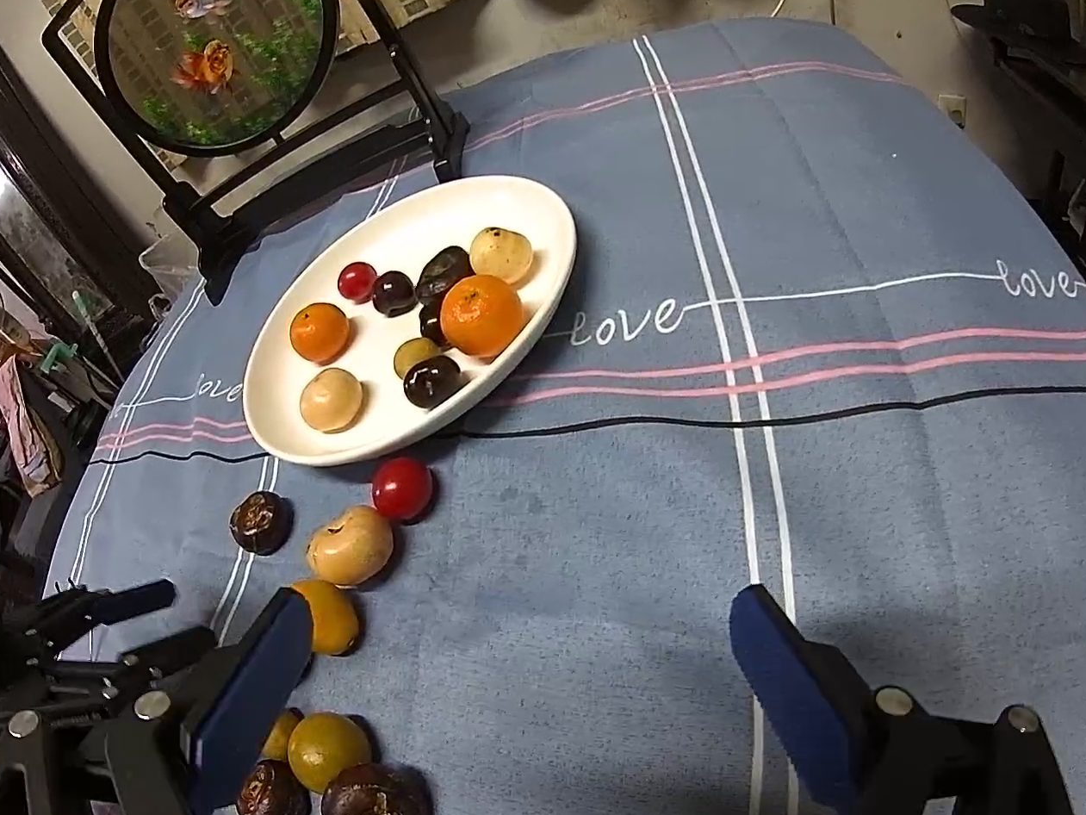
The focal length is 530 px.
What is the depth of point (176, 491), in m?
0.38
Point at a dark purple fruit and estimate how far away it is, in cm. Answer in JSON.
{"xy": [375, 809], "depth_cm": 16.6}
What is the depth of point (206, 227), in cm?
54.9
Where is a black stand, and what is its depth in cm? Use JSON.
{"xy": [437, 128], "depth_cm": 45.8}
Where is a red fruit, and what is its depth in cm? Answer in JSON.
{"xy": [400, 482], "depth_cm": 25.7}
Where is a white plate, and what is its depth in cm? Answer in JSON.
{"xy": [447, 214], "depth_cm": 38.9}
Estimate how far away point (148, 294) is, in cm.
132.6
